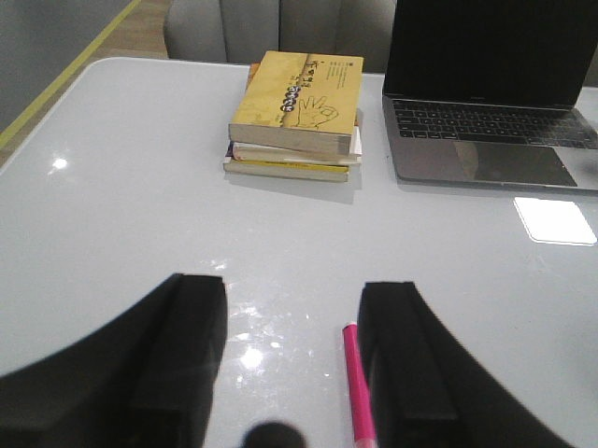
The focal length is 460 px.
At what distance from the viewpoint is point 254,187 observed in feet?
1.80

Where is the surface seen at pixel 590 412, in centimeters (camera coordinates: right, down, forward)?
(22.8, 16.4, 36.1)

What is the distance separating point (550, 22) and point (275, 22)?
55.9cm

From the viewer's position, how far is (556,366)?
1.278 feet

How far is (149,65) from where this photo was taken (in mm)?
769

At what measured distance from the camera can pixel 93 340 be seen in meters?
0.08

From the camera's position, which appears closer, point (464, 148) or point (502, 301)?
point (502, 301)

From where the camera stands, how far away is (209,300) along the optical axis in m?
0.10

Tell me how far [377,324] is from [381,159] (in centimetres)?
52.4

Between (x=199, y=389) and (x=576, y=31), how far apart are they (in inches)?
30.06

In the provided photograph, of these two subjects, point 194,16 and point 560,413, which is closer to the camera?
point 560,413

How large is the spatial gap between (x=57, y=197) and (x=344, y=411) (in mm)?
383

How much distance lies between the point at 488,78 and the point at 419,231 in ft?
1.09

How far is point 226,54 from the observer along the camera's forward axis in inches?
39.55

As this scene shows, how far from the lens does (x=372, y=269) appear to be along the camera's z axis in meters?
0.46

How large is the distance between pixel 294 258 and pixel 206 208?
122mm

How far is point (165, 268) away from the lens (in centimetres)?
44.7

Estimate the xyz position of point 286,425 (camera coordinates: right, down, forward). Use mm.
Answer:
(-10, 163, 339)

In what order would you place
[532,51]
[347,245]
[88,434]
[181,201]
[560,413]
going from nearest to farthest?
1. [88,434]
2. [560,413]
3. [347,245]
4. [181,201]
5. [532,51]

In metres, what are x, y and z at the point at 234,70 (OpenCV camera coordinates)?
(-0.109, -0.224, 0.775)

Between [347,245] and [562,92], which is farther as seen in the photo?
[562,92]

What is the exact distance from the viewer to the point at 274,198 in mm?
534

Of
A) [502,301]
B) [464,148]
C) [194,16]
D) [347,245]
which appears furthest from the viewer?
[194,16]
